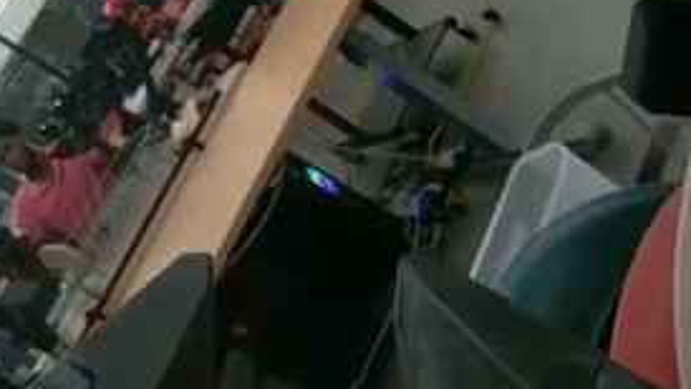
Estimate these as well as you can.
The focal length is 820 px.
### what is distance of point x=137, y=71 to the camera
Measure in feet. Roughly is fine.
Maybe 11 feet.

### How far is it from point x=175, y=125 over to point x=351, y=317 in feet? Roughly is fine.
I get 3 feet.

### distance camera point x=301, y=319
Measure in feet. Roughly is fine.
Maybe 8 feet.

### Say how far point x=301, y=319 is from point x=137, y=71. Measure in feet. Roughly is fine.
Just about 4 feet.

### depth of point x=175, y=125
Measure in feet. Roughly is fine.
The camera is 9 feet from point x=175, y=125.

